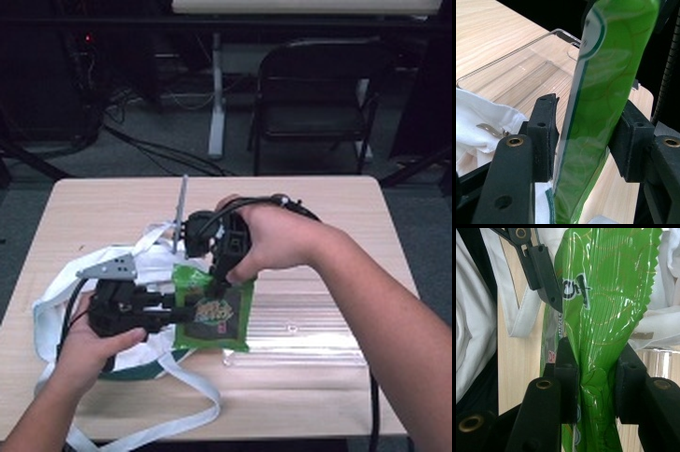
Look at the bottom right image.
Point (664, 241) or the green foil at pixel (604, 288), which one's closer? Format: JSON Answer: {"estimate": "green foil at pixel (604, 288)"}
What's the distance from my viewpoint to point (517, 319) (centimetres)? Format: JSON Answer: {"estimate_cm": 25.7}
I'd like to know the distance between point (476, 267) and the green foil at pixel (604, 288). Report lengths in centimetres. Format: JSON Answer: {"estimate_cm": 35.3}
